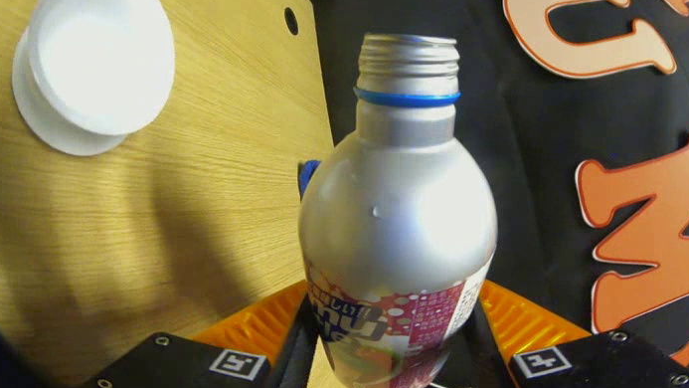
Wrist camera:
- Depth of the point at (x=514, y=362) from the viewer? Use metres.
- 0.068 m from the camera.
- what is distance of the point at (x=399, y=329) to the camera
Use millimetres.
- It's roughly 90 mm from the lens.
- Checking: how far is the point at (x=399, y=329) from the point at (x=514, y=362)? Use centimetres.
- Just about 3.7 cm.
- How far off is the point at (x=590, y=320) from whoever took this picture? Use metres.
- Roughly 0.358 m from the viewpoint.
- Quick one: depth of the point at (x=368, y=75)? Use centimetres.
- It's about 7.5 cm away.
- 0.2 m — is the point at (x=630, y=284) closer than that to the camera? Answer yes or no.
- no
